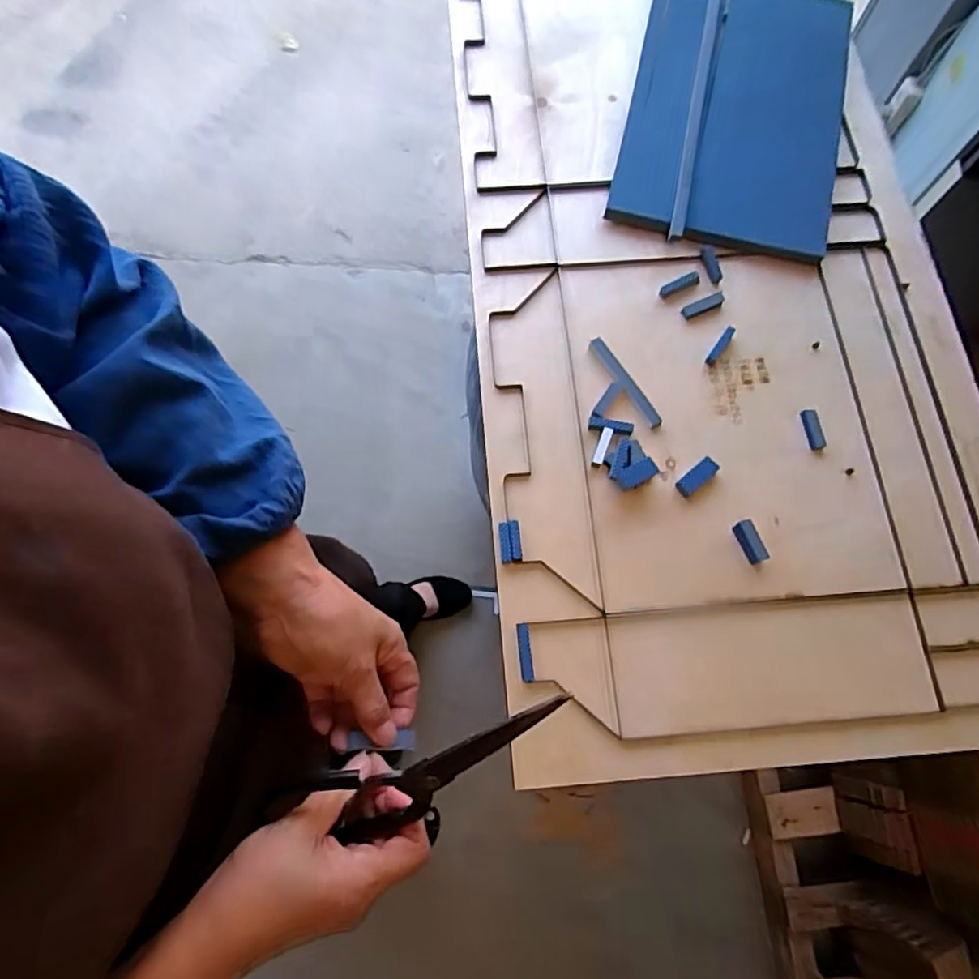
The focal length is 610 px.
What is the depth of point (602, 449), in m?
0.56
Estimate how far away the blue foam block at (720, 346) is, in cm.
58.9
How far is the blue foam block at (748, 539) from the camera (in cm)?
52.7
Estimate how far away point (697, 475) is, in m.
0.55
